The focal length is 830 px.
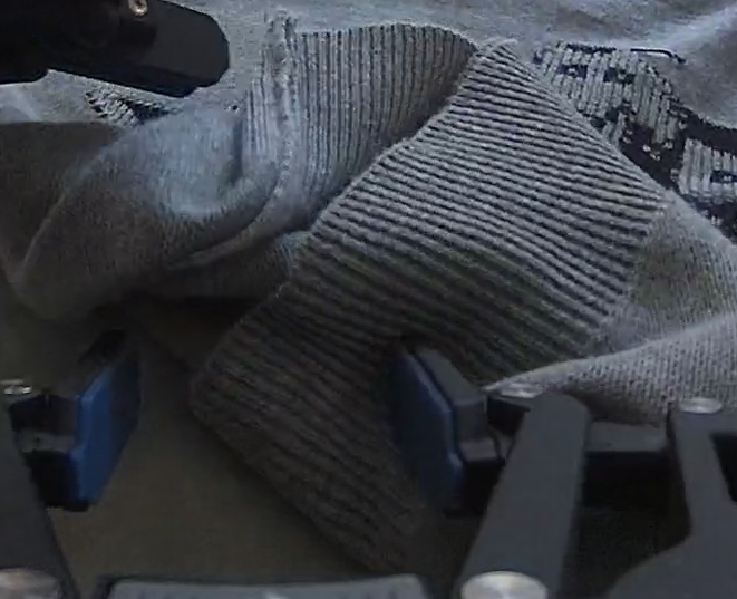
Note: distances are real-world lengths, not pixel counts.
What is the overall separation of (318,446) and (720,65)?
0.202m

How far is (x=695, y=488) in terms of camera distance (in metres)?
0.077

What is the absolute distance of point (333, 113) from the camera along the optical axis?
0.589 feet

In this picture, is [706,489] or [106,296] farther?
[106,296]

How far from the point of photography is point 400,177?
0.151 m

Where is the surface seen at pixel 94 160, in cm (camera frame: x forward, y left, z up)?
(14.9, 5.2, 2.6)

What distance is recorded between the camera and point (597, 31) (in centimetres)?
27.8

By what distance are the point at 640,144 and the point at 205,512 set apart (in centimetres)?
16.1

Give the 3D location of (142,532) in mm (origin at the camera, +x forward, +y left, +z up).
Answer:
(152, 42, -46)

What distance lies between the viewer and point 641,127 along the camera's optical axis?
0.239m

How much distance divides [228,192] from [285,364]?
0.033 m

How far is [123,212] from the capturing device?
14.1 centimetres

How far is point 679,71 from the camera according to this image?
25.6 cm

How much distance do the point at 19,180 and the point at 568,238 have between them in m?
0.110

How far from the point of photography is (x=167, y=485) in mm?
160

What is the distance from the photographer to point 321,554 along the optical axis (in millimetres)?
152

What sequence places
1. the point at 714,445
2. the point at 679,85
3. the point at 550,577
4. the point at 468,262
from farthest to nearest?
the point at 679,85 > the point at 468,262 > the point at 714,445 > the point at 550,577

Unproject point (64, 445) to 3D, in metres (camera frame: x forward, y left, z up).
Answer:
(0.091, 0.035, -0.018)

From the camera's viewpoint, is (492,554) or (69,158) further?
(69,158)

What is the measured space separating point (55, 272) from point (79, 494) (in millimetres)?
63

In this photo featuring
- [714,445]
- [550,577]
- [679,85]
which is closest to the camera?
[550,577]

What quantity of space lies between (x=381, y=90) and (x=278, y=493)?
0.295 ft

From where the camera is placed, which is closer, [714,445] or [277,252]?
[714,445]
